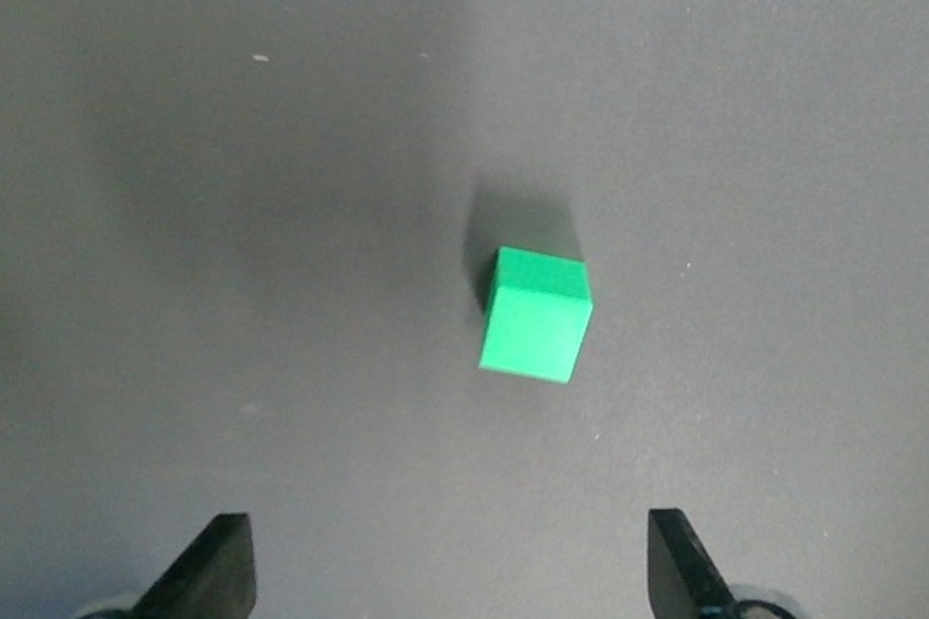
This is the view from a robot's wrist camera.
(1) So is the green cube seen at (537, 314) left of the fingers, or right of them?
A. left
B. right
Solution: B.
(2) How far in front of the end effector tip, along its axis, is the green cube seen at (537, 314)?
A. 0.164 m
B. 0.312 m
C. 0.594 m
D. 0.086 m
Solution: D.
